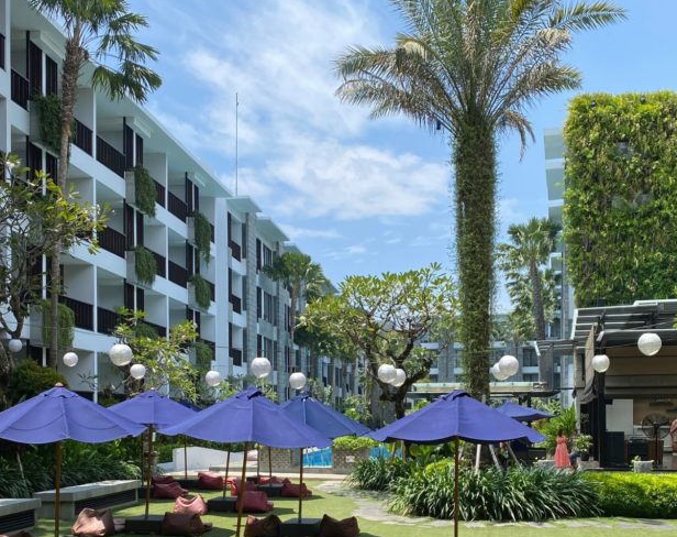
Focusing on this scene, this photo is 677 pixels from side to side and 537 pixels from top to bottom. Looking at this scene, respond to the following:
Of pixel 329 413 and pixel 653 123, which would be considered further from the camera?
pixel 653 123

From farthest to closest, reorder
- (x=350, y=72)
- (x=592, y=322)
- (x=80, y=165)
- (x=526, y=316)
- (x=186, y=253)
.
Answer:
(x=526, y=316) > (x=186, y=253) > (x=80, y=165) > (x=592, y=322) > (x=350, y=72)

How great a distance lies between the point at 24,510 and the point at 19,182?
39.6 ft

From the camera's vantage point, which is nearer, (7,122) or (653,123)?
(7,122)

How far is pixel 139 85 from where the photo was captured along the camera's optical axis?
1059 inches

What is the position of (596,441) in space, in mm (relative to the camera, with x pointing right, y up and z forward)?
(7307, -4906, 27455)

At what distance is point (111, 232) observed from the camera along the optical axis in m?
35.2

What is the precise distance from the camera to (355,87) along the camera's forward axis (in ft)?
69.2

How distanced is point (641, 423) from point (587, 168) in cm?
938

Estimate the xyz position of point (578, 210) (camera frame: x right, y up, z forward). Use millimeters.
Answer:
(8757, 2105, 35181)

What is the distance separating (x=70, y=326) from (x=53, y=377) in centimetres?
826

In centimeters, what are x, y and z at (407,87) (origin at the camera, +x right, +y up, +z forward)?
(144, 379, 2022)

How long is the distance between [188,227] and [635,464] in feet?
94.7

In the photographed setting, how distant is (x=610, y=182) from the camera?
35128mm

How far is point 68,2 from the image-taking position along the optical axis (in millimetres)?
23633

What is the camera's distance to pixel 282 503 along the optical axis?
68.2 feet

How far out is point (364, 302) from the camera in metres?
25.5

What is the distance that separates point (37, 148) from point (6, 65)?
11.1 feet

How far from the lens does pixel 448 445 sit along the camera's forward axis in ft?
78.0

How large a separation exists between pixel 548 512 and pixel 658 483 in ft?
7.00

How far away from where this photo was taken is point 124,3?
25932 mm

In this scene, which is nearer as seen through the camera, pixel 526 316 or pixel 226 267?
pixel 226 267

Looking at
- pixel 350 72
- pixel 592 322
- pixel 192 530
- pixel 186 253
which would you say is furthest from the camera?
pixel 186 253
